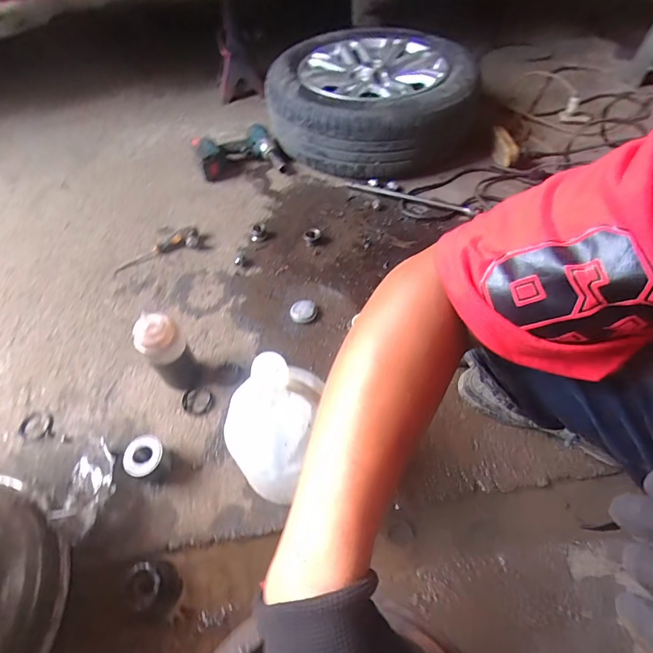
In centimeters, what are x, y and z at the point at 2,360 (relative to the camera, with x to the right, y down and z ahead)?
(-62.9, 6.5, 75.7)

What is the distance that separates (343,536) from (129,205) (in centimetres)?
107.7

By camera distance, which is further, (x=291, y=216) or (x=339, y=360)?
(x=291, y=216)

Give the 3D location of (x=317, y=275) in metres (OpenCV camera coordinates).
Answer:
(-0.020, -0.113, 0.861)

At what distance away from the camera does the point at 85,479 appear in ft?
1.999

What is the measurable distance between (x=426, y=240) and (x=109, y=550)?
33.37 inches

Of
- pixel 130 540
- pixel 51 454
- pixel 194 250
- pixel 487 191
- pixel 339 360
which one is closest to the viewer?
pixel 339 360

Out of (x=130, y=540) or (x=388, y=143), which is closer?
(x=130, y=540)

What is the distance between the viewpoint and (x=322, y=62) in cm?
111.0

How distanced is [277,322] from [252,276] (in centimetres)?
14.7

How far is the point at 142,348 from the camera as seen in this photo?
596 millimetres

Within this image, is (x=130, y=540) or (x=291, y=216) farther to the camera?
(x=291, y=216)

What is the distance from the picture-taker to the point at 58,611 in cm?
49.4

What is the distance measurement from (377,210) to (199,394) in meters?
0.621

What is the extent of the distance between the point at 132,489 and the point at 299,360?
34.0cm

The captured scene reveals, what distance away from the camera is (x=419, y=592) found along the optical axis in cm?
51.5

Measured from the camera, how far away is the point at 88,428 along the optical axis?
26.19 inches

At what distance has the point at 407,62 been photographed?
114.4 centimetres

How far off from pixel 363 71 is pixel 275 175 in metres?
0.361

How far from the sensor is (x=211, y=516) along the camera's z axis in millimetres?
580

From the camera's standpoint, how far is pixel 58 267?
0.899 m

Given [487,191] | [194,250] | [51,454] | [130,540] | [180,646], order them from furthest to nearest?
1. [487,191]
2. [194,250]
3. [51,454]
4. [130,540]
5. [180,646]

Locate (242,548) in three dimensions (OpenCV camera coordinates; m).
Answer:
(-0.121, 0.319, 0.560)
